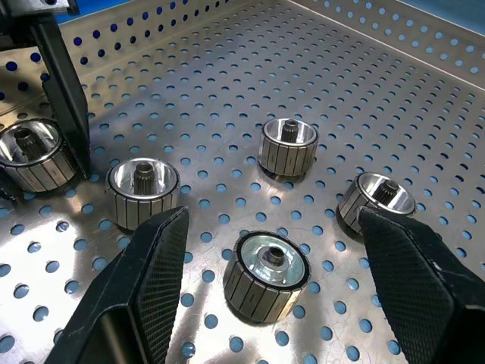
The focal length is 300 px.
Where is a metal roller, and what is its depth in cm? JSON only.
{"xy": [267, 274], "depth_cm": 12.4}
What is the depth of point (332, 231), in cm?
17.6
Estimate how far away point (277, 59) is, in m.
0.278
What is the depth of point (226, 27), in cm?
30.3
